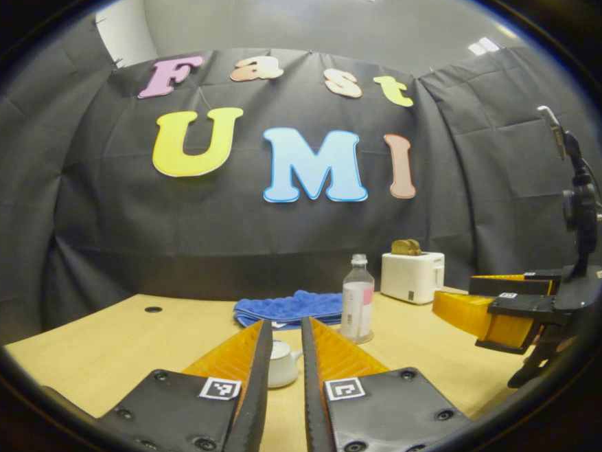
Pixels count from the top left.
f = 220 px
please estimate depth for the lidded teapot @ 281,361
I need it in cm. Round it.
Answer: 23 centimetres
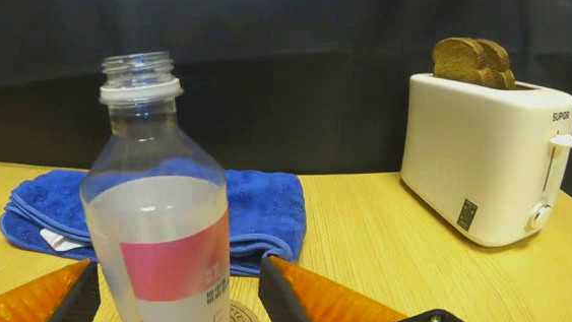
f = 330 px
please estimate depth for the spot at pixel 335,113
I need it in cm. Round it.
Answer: 37 centimetres
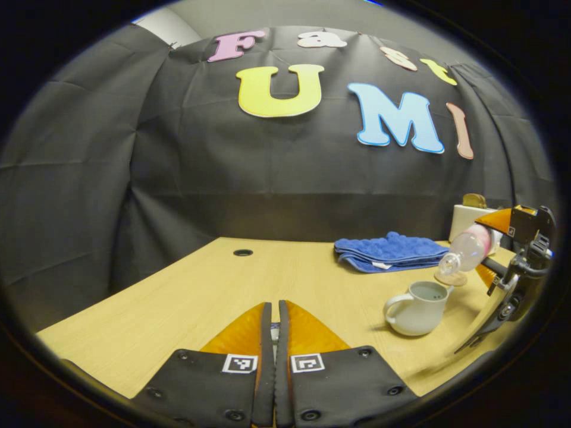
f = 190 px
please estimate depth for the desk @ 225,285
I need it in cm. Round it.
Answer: 32 centimetres
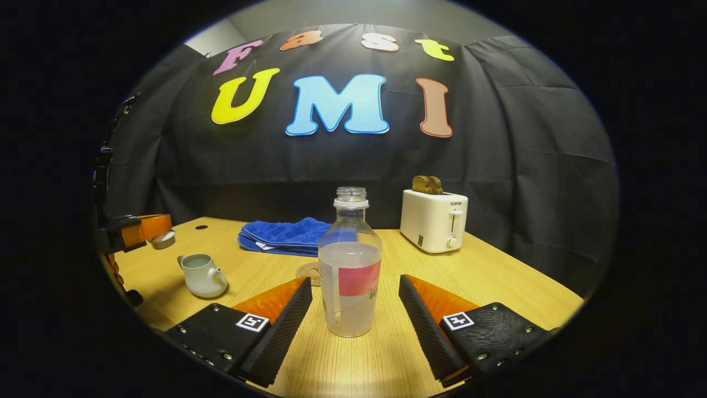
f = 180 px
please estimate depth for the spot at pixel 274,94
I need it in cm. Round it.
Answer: 44 centimetres
